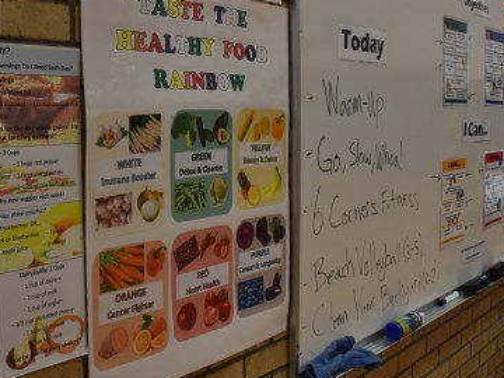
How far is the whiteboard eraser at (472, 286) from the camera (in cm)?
218.8
